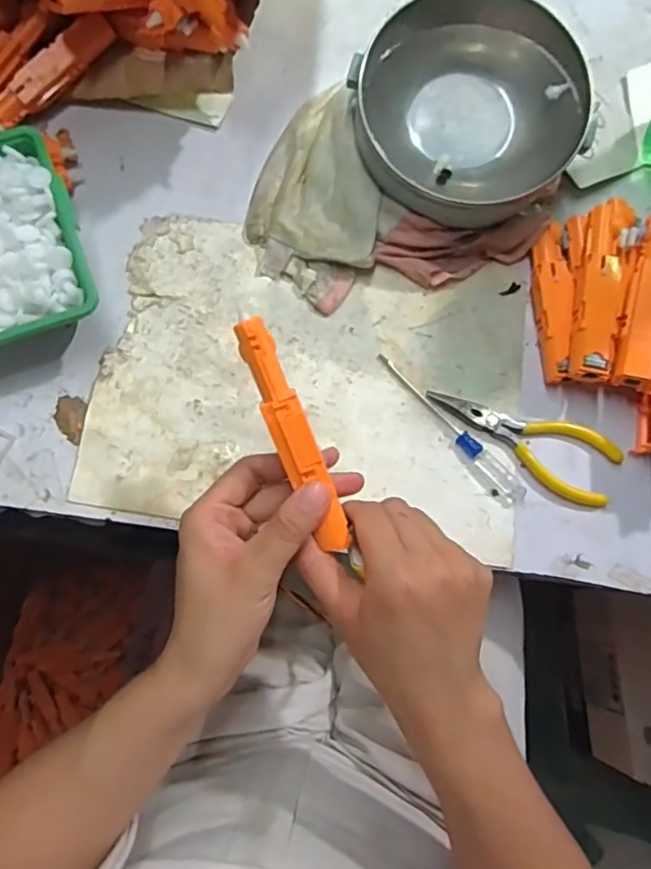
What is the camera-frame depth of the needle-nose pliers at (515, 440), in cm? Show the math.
Edges: (426, 392), (607, 504)
True size parallel to the image plane ~ 13.9 cm
Size in the image = sqrt((607 - 426)**2 + (504 - 392)**2) = 213 px
Focal length ~ 600 px
Distance from the camera = focal length * true size / size in the image = 600 * 13.9 / 213 = 39.2 cm
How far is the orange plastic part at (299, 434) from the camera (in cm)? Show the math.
Edges: (244, 319), (341, 553)
True size parallel to the image plane ~ 12.3 cm
Size in the image = sqrt((341 - 244)**2 + (553 - 319)**2) = 253 px
Distance from the camera = focal length * true size / size in the image = 600 * 12.3 / 253 = 29.2 cm
